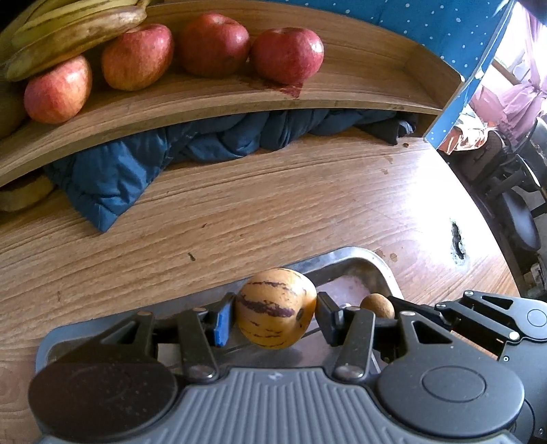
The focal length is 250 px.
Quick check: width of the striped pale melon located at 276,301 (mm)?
41 mm
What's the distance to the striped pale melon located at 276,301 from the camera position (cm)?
Approximately 12.0 cm.
